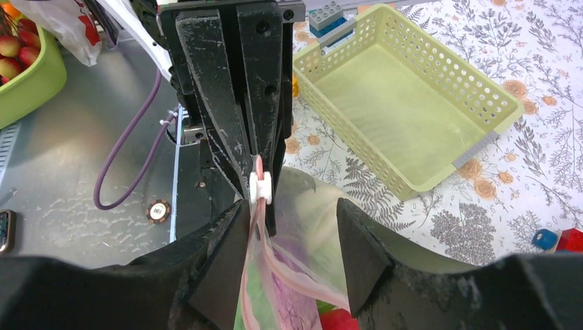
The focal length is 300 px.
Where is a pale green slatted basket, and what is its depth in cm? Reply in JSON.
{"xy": [414, 108], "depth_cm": 51.8}
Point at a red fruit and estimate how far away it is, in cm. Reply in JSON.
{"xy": [15, 46], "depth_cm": 57.2}
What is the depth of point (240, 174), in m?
0.168
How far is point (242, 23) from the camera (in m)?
0.145
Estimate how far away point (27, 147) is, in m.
0.573
